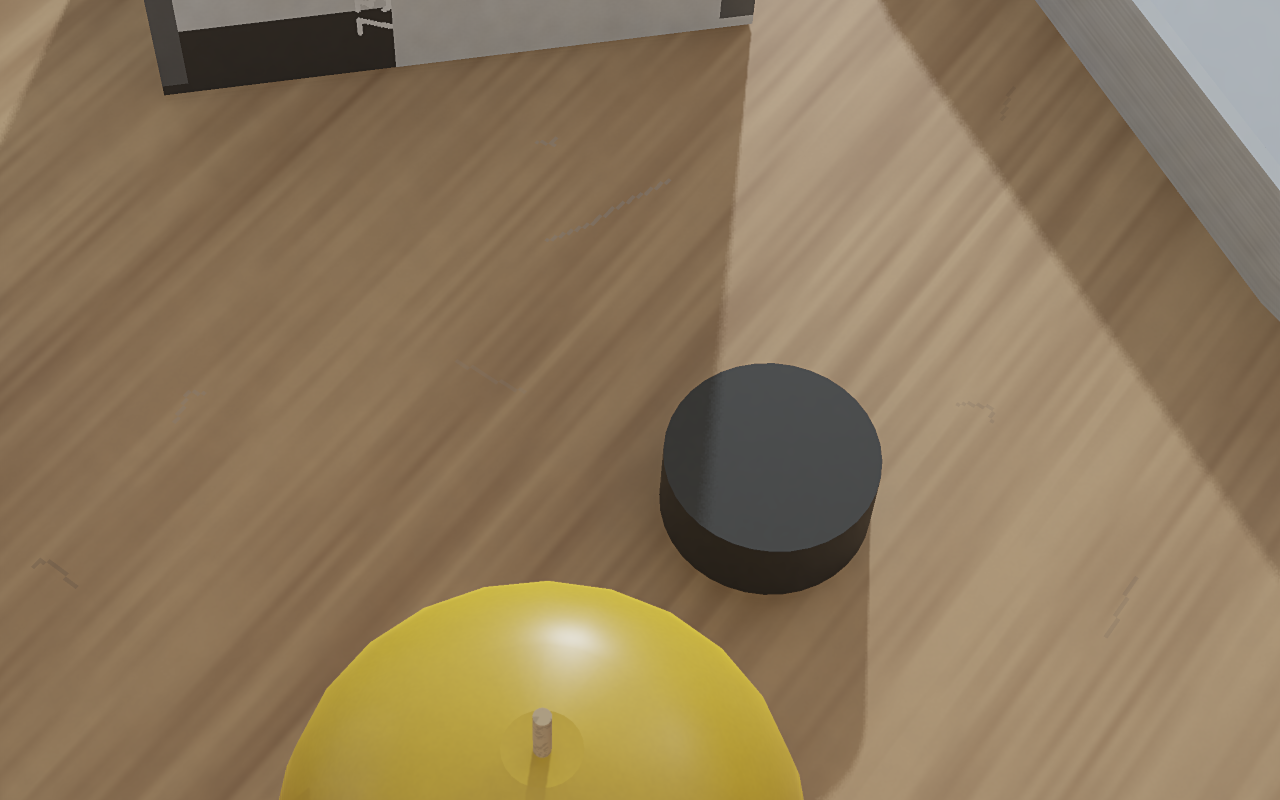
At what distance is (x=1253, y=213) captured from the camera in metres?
0.424

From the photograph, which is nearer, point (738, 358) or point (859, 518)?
point (859, 518)

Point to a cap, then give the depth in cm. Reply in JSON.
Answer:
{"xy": [769, 478], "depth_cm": 39.0}

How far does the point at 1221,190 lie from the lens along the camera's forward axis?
0.432 m

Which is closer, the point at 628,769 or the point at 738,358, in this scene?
the point at 628,769

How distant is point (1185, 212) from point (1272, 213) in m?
0.027

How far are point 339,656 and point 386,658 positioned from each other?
0.226ft

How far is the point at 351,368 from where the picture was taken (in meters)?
0.418

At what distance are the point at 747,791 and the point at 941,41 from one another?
0.668ft

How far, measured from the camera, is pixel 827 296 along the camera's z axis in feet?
1.411

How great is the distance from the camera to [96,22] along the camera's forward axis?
0.459 meters

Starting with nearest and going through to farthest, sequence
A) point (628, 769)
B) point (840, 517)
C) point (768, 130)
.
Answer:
1. point (628, 769)
2. point (840, 517)
3. point (768, 130)

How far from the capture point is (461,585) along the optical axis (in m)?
0.395

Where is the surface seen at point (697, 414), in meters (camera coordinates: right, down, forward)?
(0.010, 0.002, 0.396)

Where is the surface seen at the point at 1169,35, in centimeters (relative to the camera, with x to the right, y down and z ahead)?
(10.0, -6.9, 43.2)

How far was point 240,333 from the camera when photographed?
42.1 centimetres

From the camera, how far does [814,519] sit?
38.6cm

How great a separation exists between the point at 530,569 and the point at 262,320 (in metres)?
0.072
